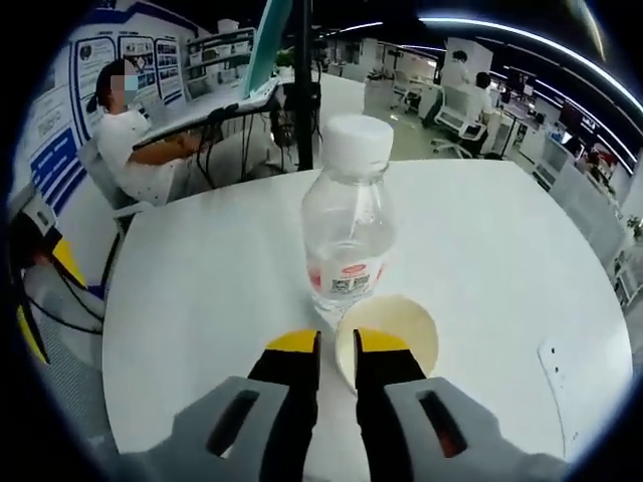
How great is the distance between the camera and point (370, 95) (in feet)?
13.034

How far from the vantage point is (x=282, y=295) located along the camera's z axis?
21.3 centimetres

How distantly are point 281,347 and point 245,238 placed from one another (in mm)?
207

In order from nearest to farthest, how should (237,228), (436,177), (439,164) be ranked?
(237,228)
(436,177)
(439,164)

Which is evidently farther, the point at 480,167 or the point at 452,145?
the point at 452,145

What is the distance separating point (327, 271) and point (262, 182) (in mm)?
286

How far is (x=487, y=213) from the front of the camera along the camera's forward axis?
0.327m

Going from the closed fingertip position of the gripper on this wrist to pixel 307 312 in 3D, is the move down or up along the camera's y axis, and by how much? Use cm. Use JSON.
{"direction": "down", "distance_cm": 2.3}

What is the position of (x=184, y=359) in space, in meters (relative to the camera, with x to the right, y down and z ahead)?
(-0.151, 0.128, 0.149)

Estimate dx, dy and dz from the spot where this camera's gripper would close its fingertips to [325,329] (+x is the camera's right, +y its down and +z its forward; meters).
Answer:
(-0.018, 0.036, 0.063)

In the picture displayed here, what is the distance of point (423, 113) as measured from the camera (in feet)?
9.909

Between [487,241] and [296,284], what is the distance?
0.299 meters

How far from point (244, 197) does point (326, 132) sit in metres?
0.279

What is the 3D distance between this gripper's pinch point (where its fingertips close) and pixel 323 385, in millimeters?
83

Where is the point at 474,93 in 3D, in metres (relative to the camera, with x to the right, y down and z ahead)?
(1.671, -1.658, 1.646)

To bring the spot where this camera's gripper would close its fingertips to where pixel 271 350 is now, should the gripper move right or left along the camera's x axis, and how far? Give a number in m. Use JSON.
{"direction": "left", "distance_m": 0.038}

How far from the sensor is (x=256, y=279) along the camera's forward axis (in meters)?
0.224

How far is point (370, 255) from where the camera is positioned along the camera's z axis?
0.377 ft

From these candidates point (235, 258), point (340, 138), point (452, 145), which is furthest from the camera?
point (452, 145)

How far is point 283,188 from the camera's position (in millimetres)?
341

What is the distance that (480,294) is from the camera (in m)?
0.214

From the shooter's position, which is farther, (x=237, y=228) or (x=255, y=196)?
(x=255, y=196)

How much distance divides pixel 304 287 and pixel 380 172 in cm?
16.3

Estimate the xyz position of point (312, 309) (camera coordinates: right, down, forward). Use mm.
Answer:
(-19, 76, 205)

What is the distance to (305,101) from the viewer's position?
0.369 m

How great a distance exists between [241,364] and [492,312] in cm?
28.9
